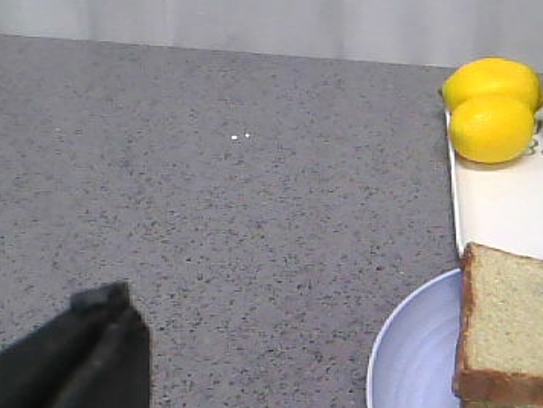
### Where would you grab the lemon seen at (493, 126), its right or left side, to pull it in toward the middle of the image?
Left

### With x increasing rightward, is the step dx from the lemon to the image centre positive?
No

